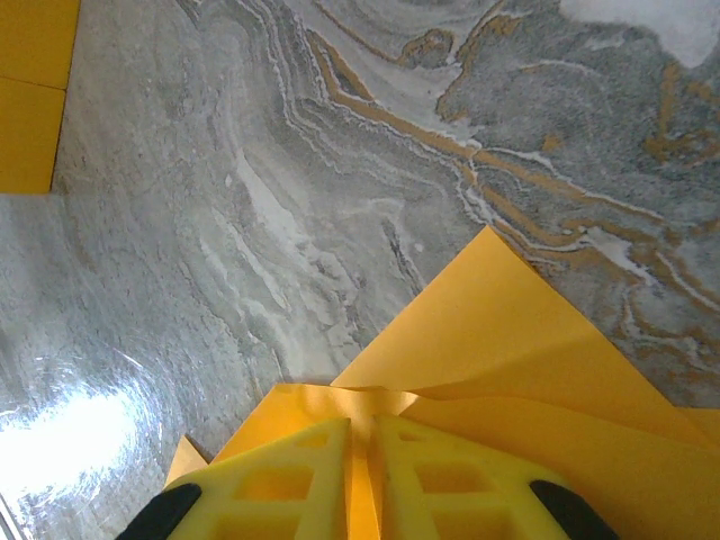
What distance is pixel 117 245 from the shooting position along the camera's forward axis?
139 millimetres

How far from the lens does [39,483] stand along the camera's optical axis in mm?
197

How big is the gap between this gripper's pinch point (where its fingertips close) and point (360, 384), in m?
0.011

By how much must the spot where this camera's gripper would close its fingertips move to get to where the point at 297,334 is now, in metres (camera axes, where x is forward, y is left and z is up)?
(0.009, 0.016, 0.020)

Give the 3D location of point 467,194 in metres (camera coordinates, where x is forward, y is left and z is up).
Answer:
(0.077, -0.019, 0.013)

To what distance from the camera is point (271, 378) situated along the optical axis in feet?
0.358

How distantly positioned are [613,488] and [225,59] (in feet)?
0.383

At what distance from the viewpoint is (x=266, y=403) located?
4.31 inches

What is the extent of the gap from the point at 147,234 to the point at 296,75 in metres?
0.068

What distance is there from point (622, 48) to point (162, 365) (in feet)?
0.445

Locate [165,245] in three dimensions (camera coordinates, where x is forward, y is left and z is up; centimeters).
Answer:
(12.5, 5.6, 0.7)

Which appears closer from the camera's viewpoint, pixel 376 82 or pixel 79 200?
pixel 376 82

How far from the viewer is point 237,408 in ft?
0.386

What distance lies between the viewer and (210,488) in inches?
2.48

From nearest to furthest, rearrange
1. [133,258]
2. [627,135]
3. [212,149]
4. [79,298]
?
[627,135], [212,149], [133,258], [79,298]

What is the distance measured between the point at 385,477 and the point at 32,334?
18.0cm

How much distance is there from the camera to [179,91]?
0.374 ft

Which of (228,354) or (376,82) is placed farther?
(228,354)

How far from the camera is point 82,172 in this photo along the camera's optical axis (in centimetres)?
14.5

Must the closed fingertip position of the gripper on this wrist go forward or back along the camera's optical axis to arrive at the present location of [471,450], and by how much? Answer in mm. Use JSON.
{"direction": "back", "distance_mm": 21}

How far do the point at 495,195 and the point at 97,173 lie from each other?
127 millimetres

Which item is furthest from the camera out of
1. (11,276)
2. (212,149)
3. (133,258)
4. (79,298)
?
(11,276)

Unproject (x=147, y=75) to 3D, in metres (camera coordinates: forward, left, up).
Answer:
(0.120, 0.059, 0.054)

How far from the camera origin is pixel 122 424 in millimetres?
151

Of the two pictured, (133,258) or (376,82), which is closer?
(376,82)

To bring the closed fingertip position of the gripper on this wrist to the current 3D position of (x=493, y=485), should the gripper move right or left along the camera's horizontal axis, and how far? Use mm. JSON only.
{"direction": "right", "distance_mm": 19}
